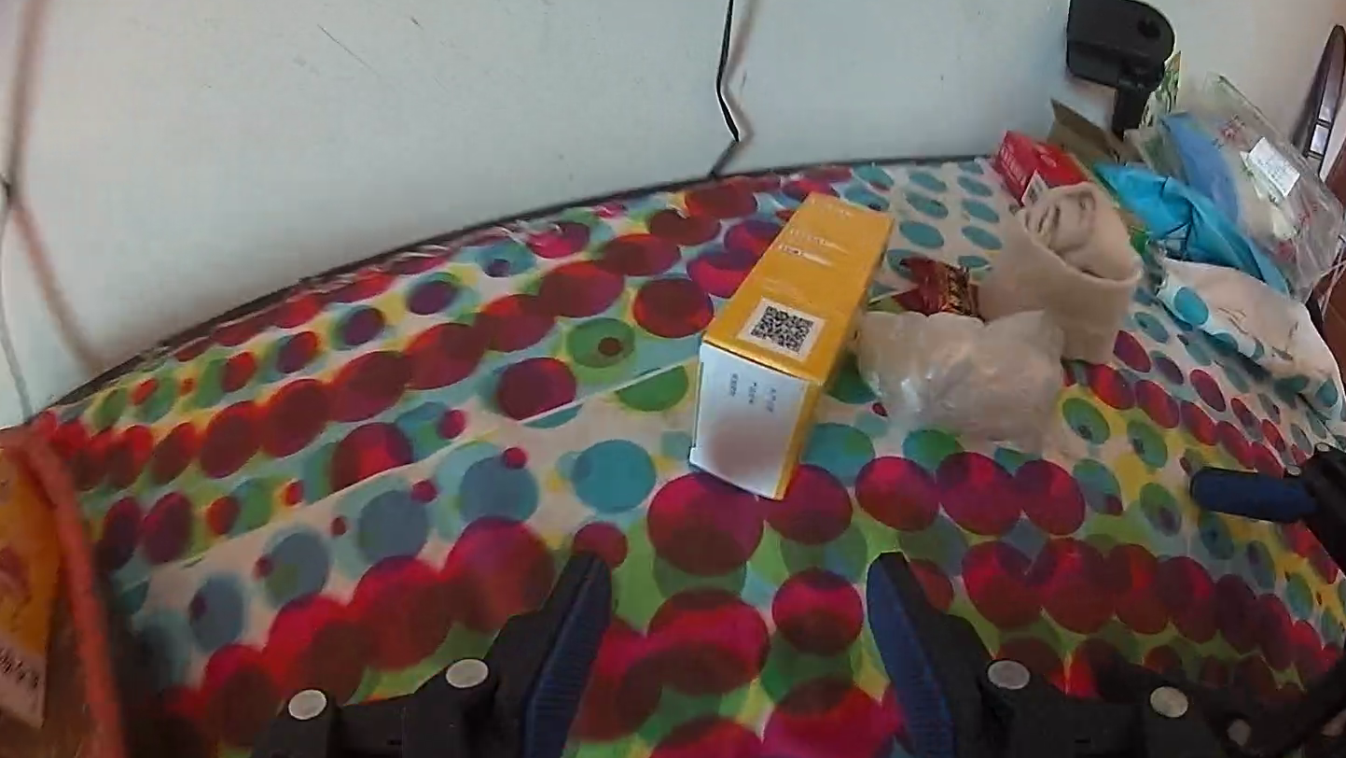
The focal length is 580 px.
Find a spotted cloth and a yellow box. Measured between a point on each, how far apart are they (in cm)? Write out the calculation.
Spotted cloth: pixel (328, 489), depth ~ 14.1 cm
Yellow box: pixel (770, 355), depth ~ 13.0 cm
Gap across the image ~ 13.6 cm
Depth gap = 14.1 - 13.0 = 1.1 cm
Total distance = sqrt(gap across the image**2 + depth gap**2) = sqrt(13.6**2 + 1.1**2) = 13.6 cm
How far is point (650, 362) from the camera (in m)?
0.190
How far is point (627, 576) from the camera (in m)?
0.143
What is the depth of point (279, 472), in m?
0.141
